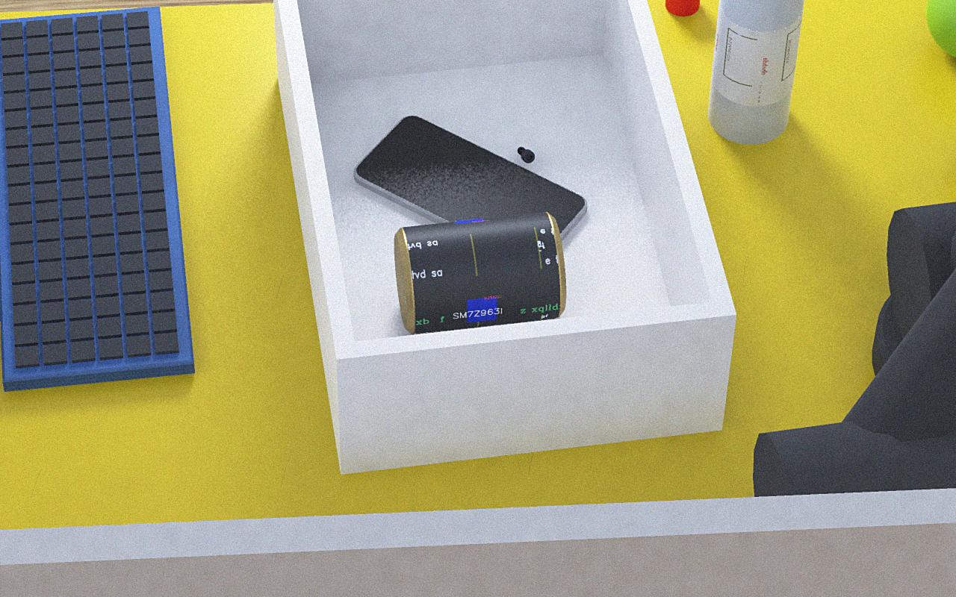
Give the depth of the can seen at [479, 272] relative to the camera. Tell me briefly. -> From the lens, the can seen at [479, 272] is about 1.95 metres away.
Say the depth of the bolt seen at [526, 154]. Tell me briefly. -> The bolt seen at [526, 154] is at a depth of 2.09 metres.
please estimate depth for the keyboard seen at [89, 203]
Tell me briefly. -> The camera sees the keyboard seen at [89, 203] at a depth of 2.06 metres.
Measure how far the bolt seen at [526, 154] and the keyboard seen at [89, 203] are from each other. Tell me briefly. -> The distance from the bolt seen at [526, 154] to the keyboard seen at [89, 203] is 0.32 metres.
